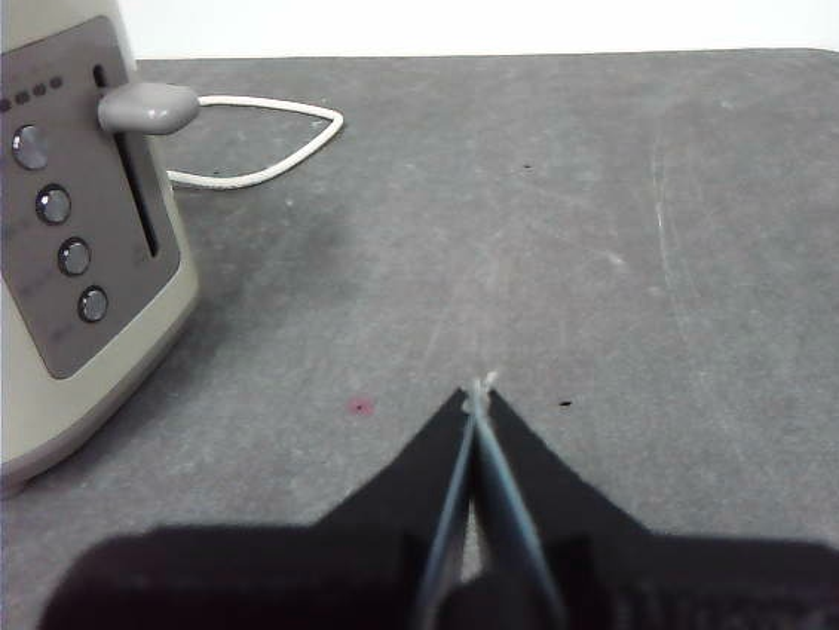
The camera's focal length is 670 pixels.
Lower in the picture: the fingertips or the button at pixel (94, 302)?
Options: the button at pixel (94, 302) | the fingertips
the fingertips
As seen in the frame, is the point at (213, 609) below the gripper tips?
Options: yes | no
yes
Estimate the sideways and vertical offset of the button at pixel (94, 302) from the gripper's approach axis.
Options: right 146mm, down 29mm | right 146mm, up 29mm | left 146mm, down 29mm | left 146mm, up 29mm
left 146mm, down 29mm
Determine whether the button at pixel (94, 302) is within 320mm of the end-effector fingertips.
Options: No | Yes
Yes
